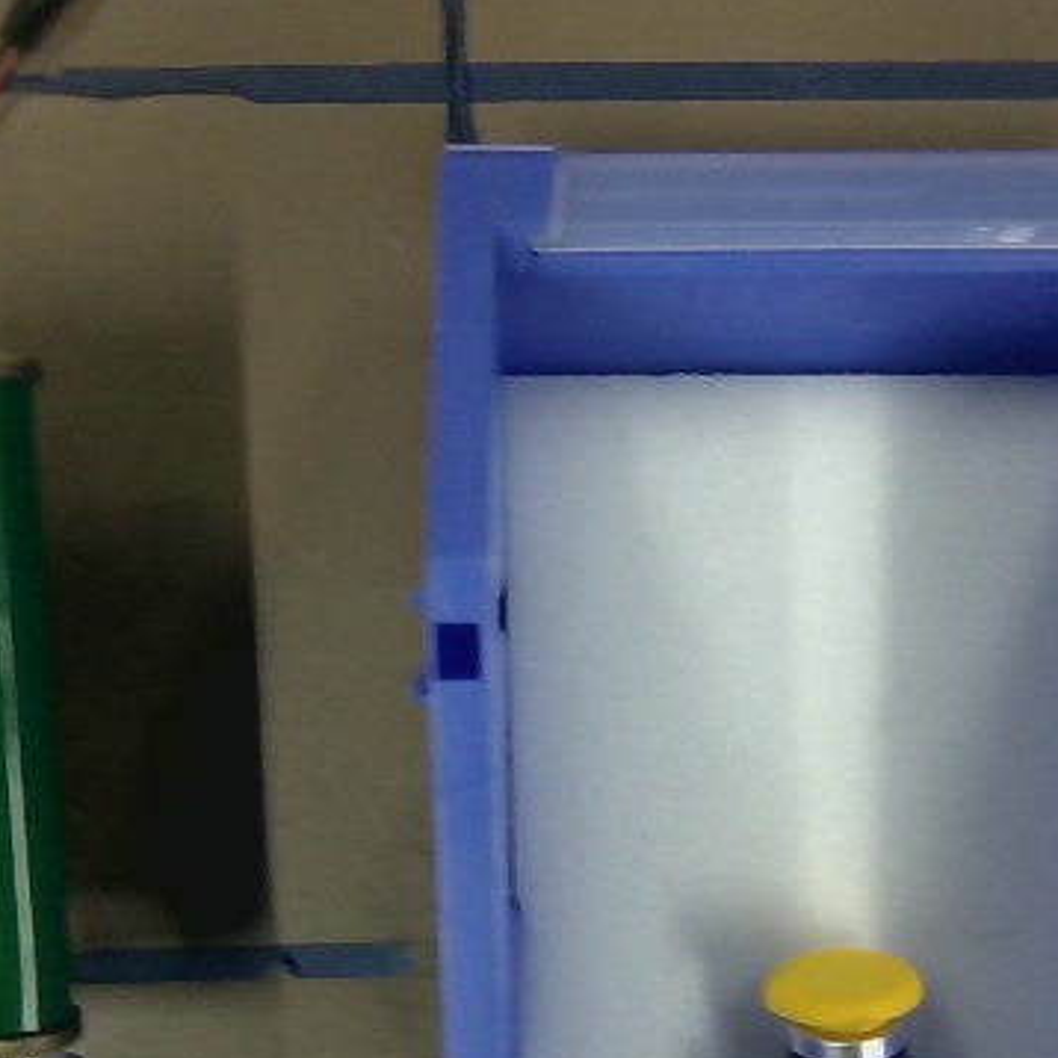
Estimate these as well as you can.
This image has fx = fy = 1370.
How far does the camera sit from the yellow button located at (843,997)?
334 mm.
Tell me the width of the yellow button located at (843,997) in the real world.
38 mm.
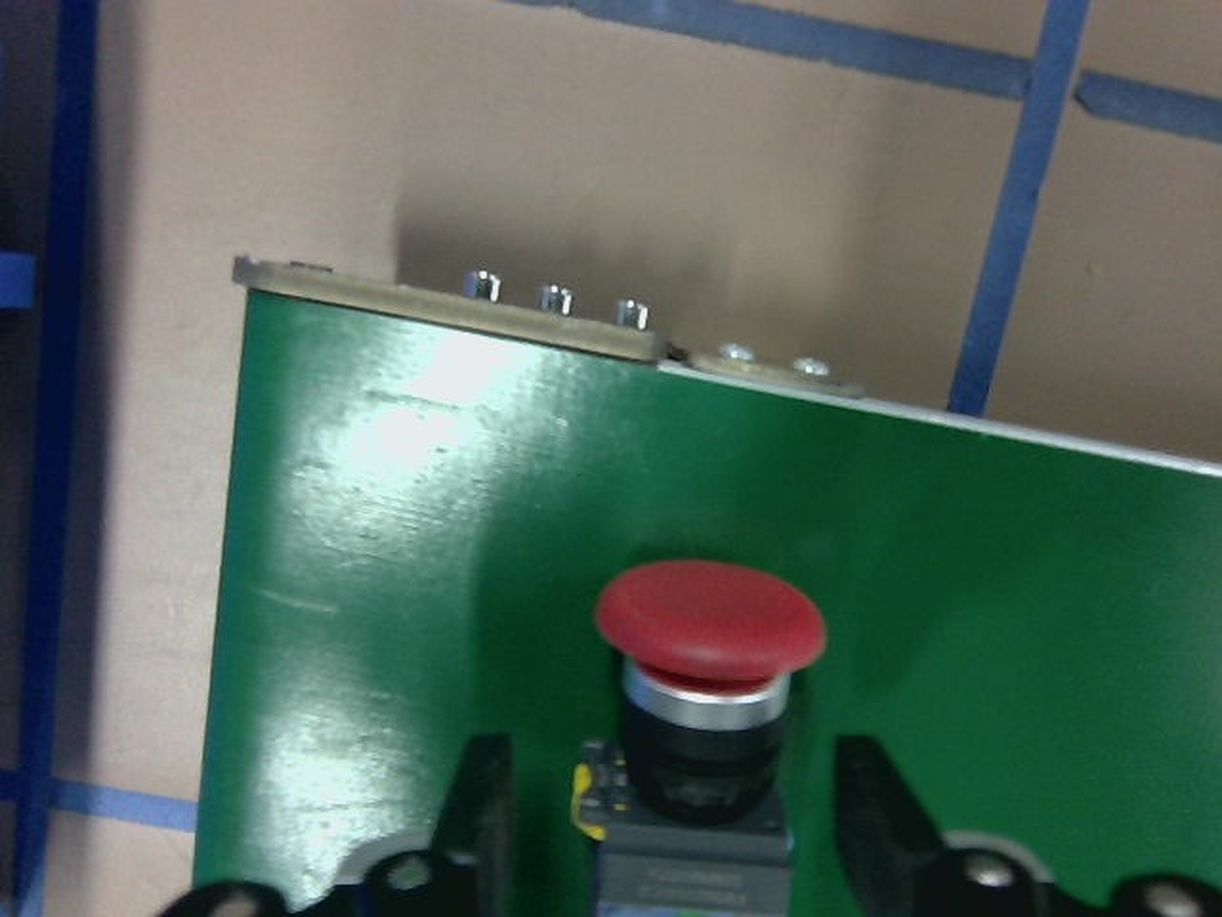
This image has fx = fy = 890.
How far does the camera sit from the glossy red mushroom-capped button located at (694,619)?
153 mm.
